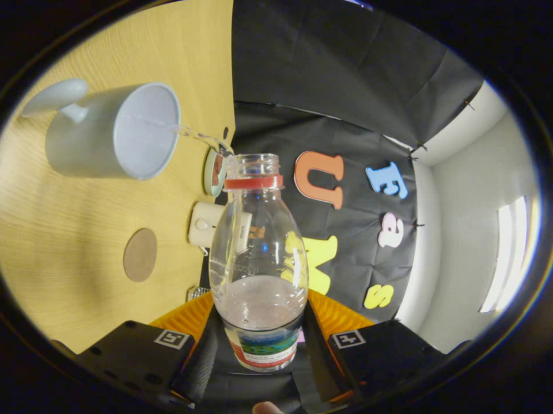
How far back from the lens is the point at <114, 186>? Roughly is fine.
7 in
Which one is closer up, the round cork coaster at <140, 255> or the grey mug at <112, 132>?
the grey mug
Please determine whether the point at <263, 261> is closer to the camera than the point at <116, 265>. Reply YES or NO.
YES
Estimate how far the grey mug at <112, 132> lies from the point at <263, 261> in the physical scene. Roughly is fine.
5 in
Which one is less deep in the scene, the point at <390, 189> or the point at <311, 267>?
the point at <311, 267>
